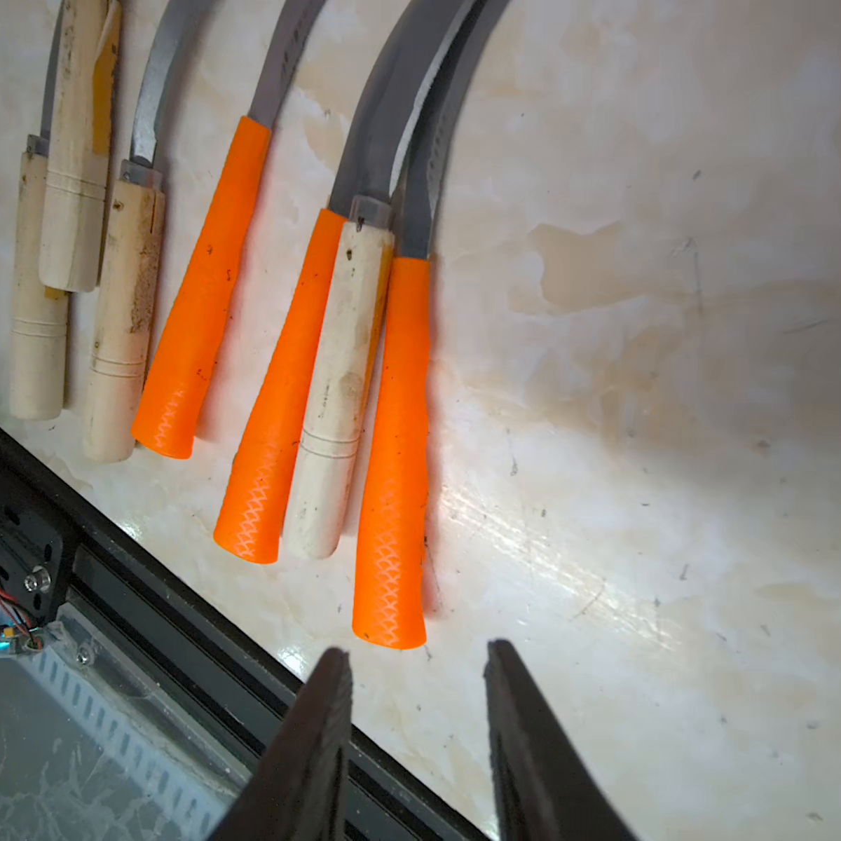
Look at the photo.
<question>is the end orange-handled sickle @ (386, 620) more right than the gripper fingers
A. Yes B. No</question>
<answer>B.</answer>
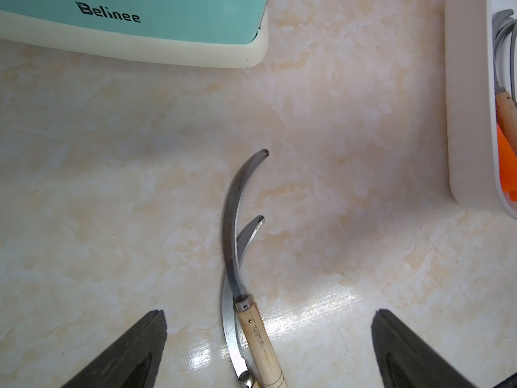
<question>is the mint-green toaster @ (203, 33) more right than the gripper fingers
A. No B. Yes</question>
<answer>A.</answer>
